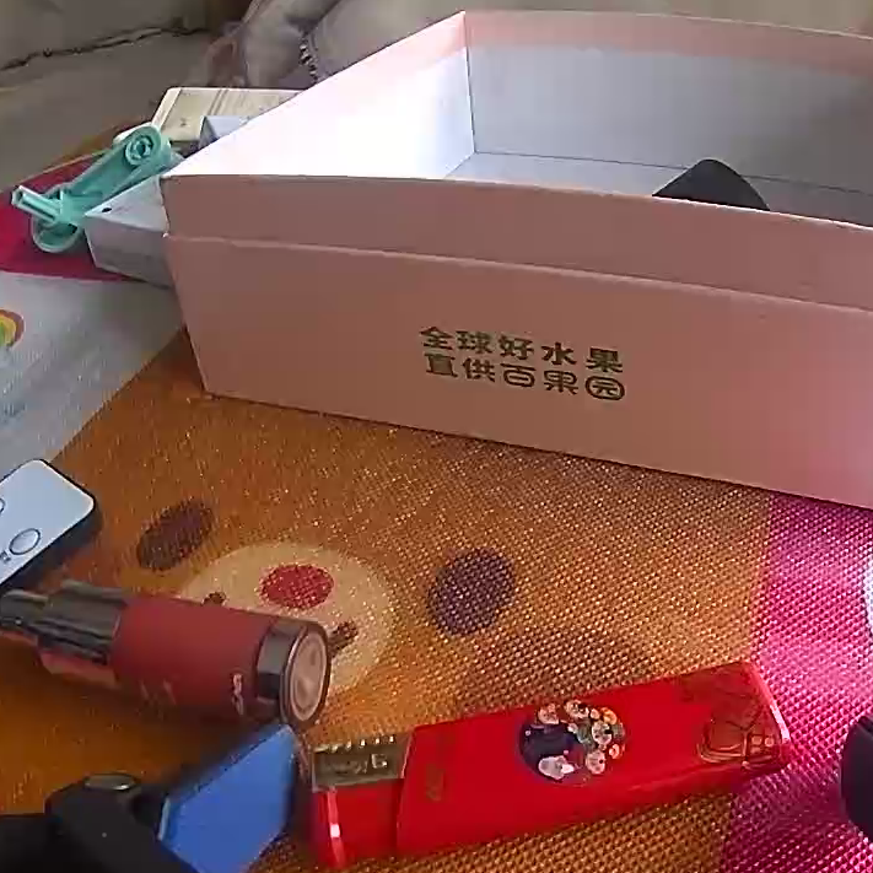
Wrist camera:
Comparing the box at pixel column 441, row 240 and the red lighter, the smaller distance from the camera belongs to the red lighter.
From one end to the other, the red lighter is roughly 8 centimetres.
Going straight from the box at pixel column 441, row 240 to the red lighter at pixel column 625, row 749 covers 11 centimetres.
